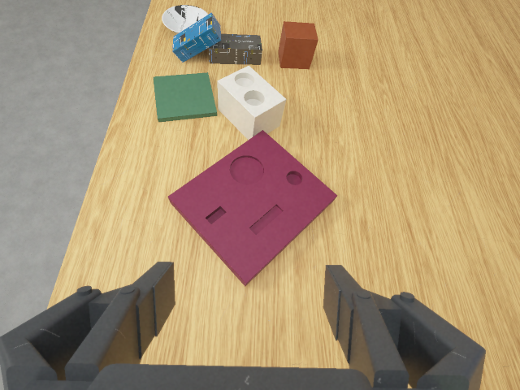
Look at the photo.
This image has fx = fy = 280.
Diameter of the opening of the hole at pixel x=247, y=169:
51 mm
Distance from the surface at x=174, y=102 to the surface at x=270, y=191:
234 mm
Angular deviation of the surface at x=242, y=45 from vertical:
89 degrees
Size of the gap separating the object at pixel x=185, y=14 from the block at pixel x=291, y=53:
146 mm
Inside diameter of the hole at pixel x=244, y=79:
32 mm
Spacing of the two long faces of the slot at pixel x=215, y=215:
13 mm
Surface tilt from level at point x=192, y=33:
33 degrees
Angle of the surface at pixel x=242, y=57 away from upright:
0 degrees
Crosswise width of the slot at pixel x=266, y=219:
14 mm
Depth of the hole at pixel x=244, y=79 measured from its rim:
10 mm
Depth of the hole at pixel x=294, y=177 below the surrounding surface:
10 mm
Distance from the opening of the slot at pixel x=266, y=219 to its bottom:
5 mm
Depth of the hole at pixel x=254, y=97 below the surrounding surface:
18 mm
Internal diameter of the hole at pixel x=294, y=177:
25 mm
